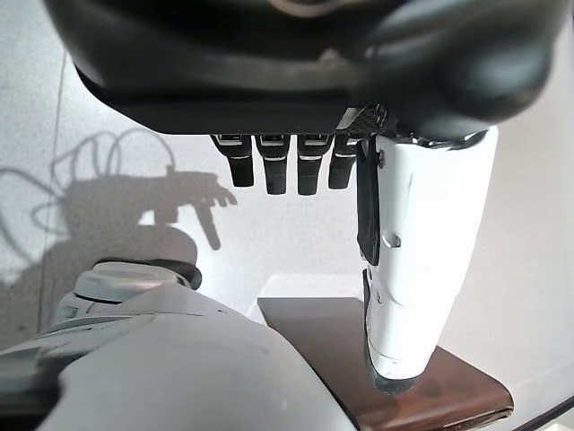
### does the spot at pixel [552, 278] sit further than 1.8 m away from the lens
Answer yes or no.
No

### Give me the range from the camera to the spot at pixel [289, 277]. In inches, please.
22.7 in

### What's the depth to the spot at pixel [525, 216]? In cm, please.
101.2 cm

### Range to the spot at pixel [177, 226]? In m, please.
0.494 m

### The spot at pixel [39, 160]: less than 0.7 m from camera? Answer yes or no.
Yes

